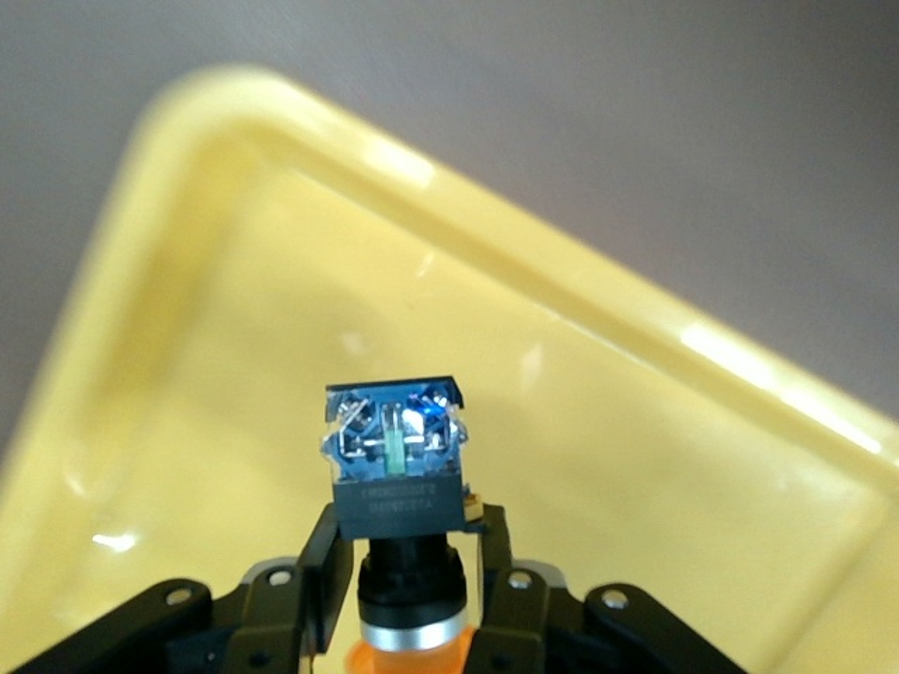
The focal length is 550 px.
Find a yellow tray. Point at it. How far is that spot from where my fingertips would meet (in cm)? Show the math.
Where the fingertips would meet: at (417, 537), depth ≈ 16.4 cm
Yellow tray: at (283, 253), depth ≈ 19.8 cm
Ahead = object depth - fingertip depth = 19.8 - 16.4 = 3.4 cm
Right of the fingertips ≈ -5.1 cm
Down from the fingertips ≈ -9.1 cm
Total distance = √(ahead² + right² + down²) = √(3.4² + (-5.1)² + (-9.1)²) = 11.0 cm
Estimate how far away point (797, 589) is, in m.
0.22
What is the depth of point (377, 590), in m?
0.14
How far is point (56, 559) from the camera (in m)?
0.21
